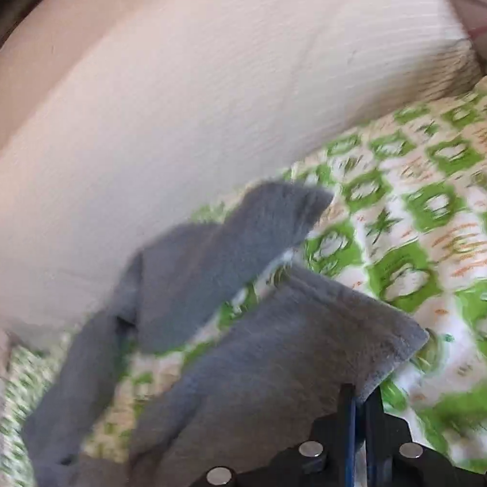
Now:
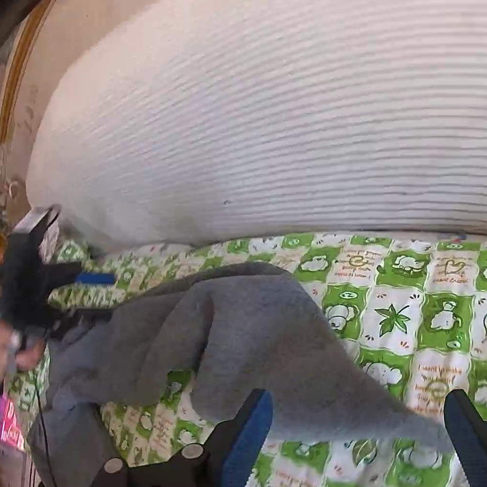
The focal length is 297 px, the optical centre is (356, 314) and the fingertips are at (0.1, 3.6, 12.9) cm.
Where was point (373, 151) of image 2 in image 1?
[235, 131]
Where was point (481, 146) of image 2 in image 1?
[305, 89]
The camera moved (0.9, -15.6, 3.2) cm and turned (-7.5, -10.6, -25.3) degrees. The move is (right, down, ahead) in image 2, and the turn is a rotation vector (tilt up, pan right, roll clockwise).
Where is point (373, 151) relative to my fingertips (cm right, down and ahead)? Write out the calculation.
Match in image 1: (235, 131)
Lens distortion: too large to triangulate
Estimated depth ≈ 25.0 cm
Right of the camera ≈ 1.6 cm
Down from the camera ≈ -15.4 cm
From the fingertips = (right, down, depth) - fingertips = (1.6, -15.4, 25.0) - (0.1, 3.6, 12.9) = (1.5, -19.0, 12.1) cm
Between the fingers? no
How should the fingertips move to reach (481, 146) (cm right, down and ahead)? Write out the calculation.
Match in image 1: (305, 89)
Lens distortion: too large to triangulate
Estimated depth ≈ 21.1 cm
Right of the camera ≈ 10.9 cm
Down from the camera ≈ -14.7 cm
From the fingertips = (right, down, depth) - fingertips = (10.9, -14.7, 21.1) - (0.1, 3.6, 12.9) = (10.8, -18.3, 8.2) cm
Between the fingers? no
